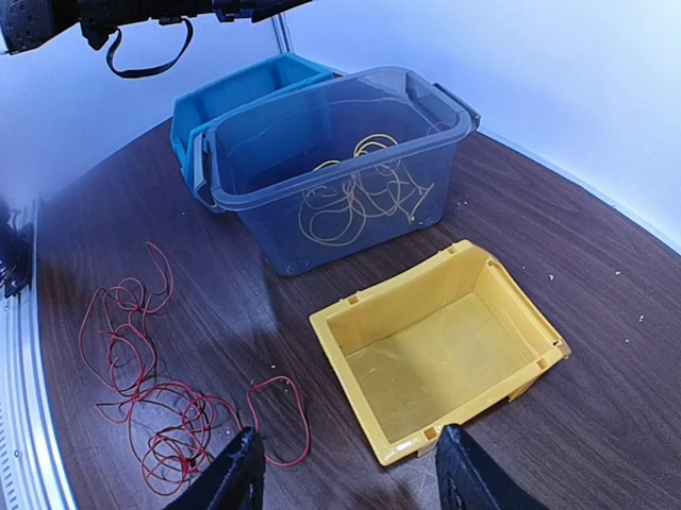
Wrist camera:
- What distance lies between the blue bin at (388, 128) and the tips of the gripper? Tell me briefly.
- Something like 40.2 centimetres.
- how far is the hand from the yellow bin at (427, 347) at the finger tips
Tell me briefly.
- Approximately 23.1 centimetres.
